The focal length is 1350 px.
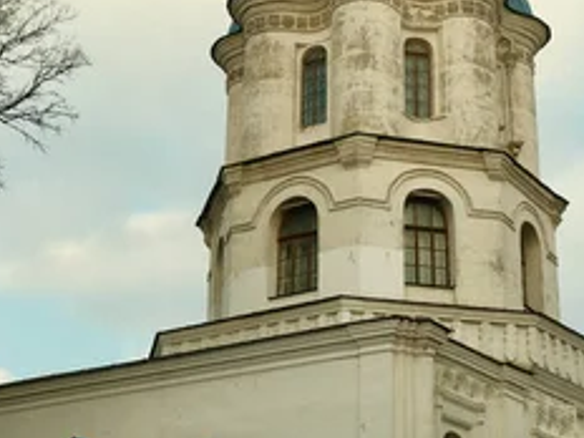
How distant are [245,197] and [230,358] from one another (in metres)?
4.05

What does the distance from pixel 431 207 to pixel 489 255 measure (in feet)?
4.59

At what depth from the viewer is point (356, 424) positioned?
68.9 ft

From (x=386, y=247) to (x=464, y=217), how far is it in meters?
1.65

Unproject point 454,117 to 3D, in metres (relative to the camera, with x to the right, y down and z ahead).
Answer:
(3.10, -1.94, 25.51)

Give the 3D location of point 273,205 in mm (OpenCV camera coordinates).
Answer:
(-344, -261, 25200)

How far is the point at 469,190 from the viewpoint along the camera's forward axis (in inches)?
970

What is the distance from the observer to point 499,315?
77.4ft

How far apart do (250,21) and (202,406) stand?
27.7 ft

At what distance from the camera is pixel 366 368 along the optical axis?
69.5 feet

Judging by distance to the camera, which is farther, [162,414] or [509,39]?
[509,39]

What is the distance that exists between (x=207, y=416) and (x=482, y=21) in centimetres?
957

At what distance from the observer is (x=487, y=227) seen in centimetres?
2442

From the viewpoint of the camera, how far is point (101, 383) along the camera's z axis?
24.2 m

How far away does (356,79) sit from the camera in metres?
25.4

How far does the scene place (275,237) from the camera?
82.6 ft

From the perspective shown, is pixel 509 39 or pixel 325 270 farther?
pixel 509 39

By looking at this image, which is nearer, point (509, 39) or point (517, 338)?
point (517, 338)

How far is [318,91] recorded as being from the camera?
86.9ft

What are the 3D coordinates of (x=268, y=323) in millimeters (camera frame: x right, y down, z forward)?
(-405, 1809, 23562)

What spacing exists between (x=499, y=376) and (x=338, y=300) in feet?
9.87
